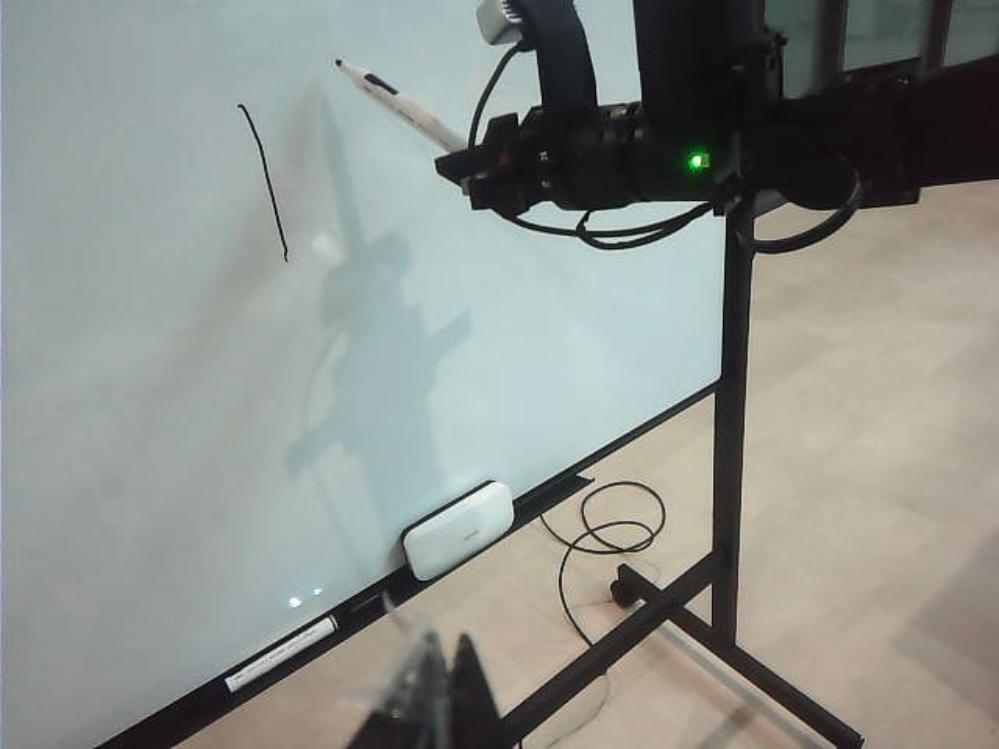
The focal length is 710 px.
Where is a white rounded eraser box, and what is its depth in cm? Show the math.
Location: (456, 529)
Edges: (406, 563), (513, 498)
Apparent size = √((513 - 406)² + (563 - 498)²) = 125 px
Real size ≈ 13.5 cm
Distance from the camera = focal length · real size / apparent size = 710 · 13.5 / 125 = 76.7 cm
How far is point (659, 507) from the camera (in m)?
1.78
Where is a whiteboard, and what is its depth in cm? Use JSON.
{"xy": [158, 439], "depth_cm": 55.4}
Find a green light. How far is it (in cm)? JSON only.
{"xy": [695, 161], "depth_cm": 37.6}
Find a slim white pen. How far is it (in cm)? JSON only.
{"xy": [283, 653], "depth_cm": 67.4}
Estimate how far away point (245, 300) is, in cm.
55.8
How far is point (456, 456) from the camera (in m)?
0.75
